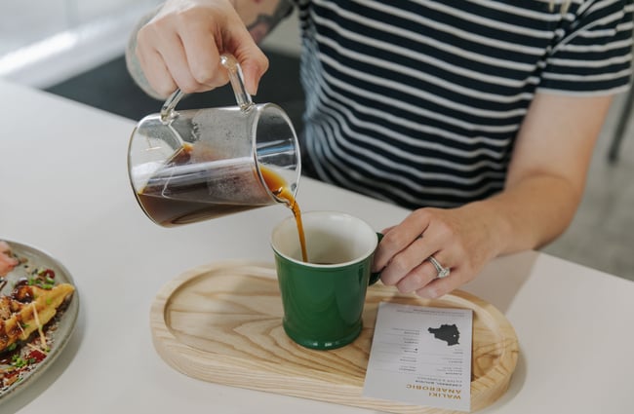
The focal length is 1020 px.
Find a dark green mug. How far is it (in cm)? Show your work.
Location: (324, 277)
Edge pixels: (320, 349), (328, 211)
Apparent size = sqrt((328 - 320)**2 + (349 - 211)**2) = 138 px
True size ~ 10.7 cm
Depth = focal length * true size / apparent size = 1020 * 10.7 / 138 = 79.1 cm
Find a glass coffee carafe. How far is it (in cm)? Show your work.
Location: (214, 158)
Edge pixels: (130, 175), (296, 140)
Apparent size = sqrt((296 - 130)**2 + (175 - 140)**2) = 170 px
True size ~ 12.5 cm
Depth = focal length * true size / apparent size = 1020 * 12.5 / 170 = 75.0 cm
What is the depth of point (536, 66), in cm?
101.3
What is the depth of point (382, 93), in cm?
108.1
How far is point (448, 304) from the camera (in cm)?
85.6
